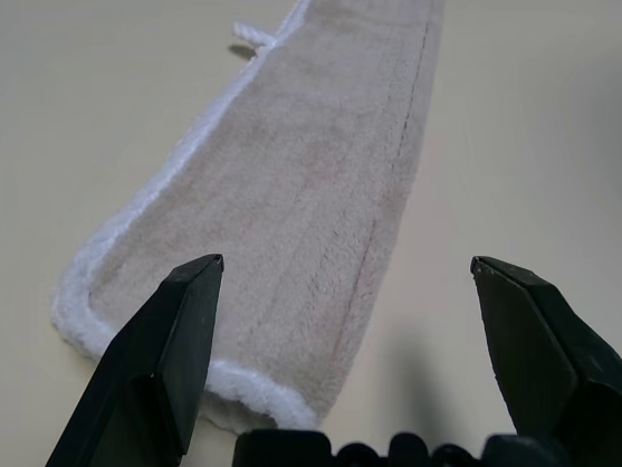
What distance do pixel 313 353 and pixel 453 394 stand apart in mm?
51

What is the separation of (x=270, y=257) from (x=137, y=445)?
11.7cm

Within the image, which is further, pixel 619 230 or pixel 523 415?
pixel 619 230

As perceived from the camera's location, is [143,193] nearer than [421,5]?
Yes

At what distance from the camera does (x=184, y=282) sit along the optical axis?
0.325 ft

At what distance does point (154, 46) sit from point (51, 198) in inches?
6.72

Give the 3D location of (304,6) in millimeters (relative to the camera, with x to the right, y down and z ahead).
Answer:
(-6, -195, 371)

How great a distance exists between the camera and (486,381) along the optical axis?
15.6 cm

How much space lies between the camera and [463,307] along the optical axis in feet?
0.576

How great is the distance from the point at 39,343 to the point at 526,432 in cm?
17.0

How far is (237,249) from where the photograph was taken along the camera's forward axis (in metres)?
0.193

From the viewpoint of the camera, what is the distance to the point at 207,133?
0.832ft

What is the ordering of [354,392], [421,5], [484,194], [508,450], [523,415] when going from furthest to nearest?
1. [421,5]
2. [484,194]
3. [354,392]
4. [523,415]
5. [508,450]

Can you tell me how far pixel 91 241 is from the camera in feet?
0.662

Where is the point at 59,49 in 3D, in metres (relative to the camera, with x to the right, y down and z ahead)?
(-0.199, -0.146, 0.339)

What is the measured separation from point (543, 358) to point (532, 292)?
1.5 centimetres

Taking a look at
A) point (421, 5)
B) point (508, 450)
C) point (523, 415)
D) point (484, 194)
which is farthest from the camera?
point (421, 5)

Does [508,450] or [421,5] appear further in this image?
[421,5]

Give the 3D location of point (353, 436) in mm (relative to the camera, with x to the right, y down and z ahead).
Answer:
(14, 67, 145)

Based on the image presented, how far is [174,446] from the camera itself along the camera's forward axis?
0.084 m

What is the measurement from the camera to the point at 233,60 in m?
0.317

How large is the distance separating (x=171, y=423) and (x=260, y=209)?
13.6 centimetres

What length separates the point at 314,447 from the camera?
62mm
